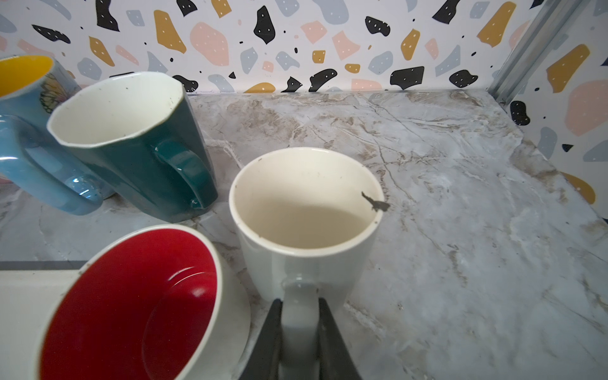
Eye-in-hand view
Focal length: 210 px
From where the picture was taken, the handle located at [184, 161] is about 136 millimetres away.
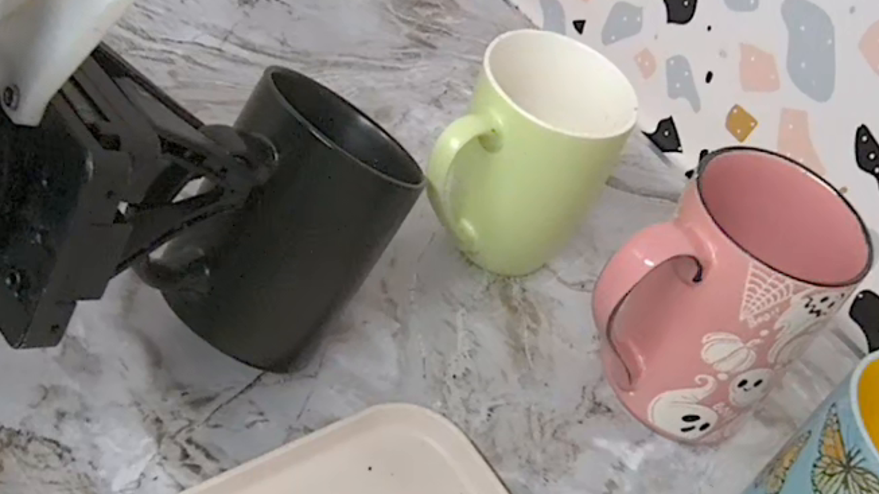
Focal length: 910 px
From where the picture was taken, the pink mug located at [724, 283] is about 394 millimetres away.
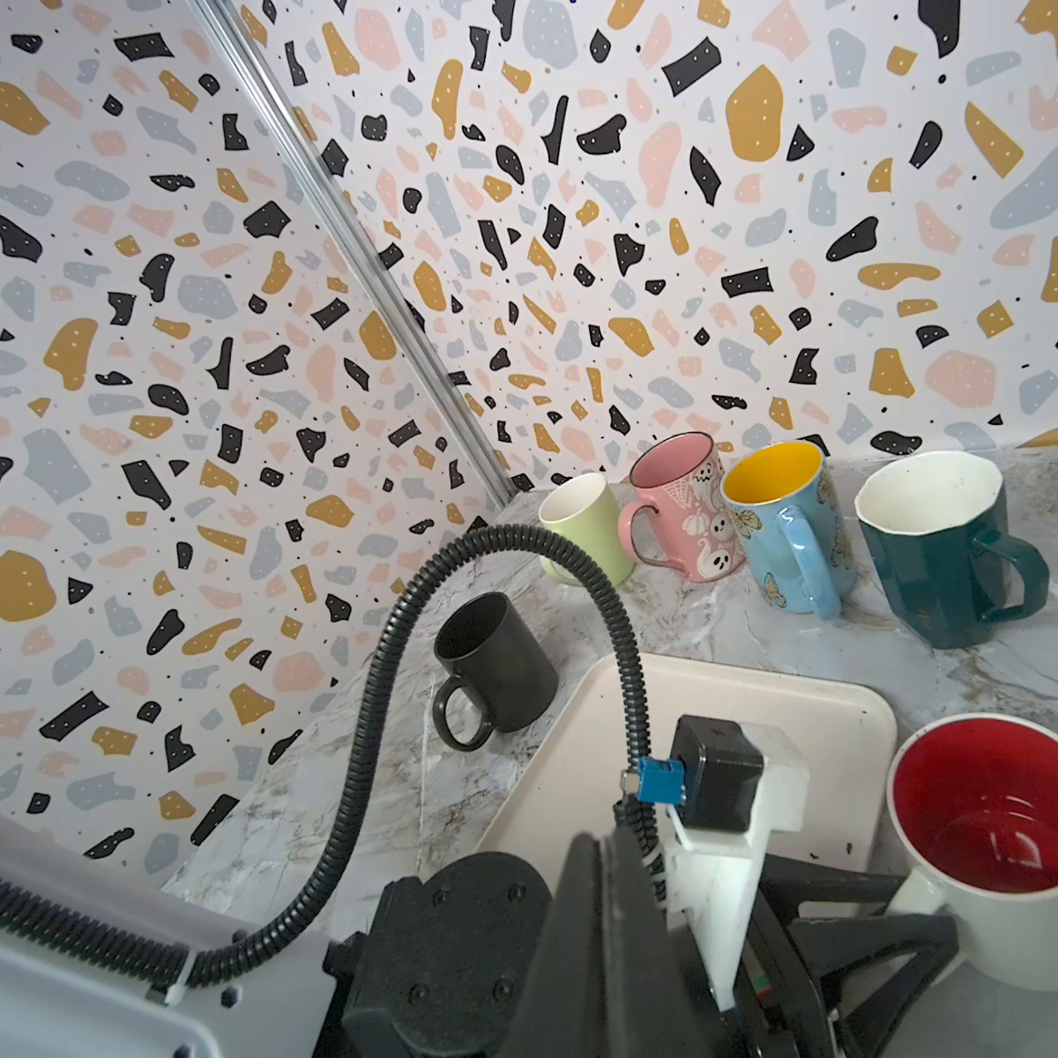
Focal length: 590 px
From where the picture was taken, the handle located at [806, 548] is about 417 millimetres away.
